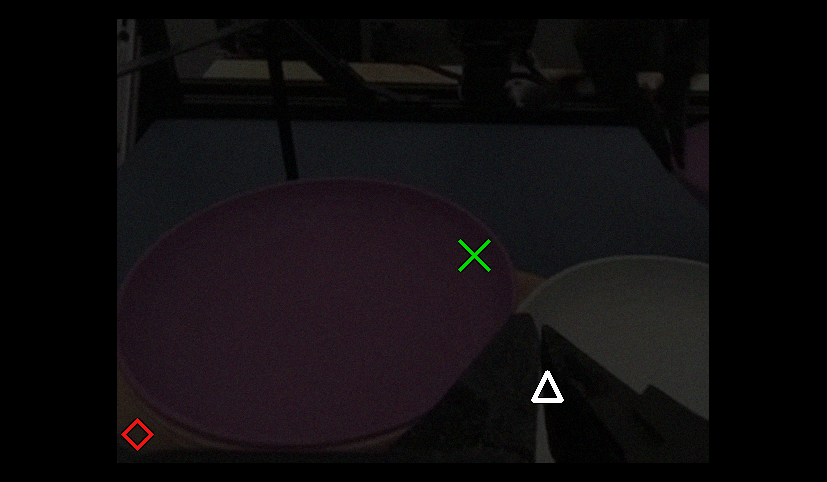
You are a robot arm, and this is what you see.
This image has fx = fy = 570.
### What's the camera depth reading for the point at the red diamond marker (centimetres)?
About 27.2 centimeters.

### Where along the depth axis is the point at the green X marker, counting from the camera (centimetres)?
Looks like 31.2 centimeters.

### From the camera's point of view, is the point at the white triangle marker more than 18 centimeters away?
no

